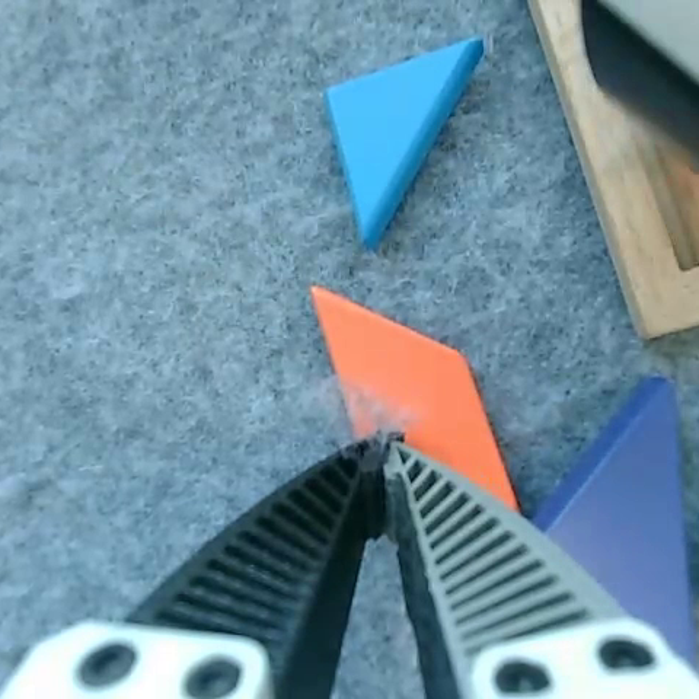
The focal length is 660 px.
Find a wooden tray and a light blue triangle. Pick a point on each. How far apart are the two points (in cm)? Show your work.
Wooden tray: pixel (629, 232), depth ~ 12.4 cm
Light blue triangle: pixel (392, 123), depth ~ 13.3 cm
Offset in the image plane ~ 5.1 cm
Depth offset = 13.3 - 12.4 = 0.9 cm
Distance = sqrt(offset in the image plane**2 + depth offset**2) = sqrt(5.1**2 + 0.9**2) = 5.2 cm
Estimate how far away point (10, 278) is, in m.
0.15
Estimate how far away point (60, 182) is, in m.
0.15
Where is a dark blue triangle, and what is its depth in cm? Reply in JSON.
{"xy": [629, 503], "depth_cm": 11.7}
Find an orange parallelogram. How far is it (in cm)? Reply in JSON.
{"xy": [414, 391], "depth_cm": 12.7}
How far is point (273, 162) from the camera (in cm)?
14.6
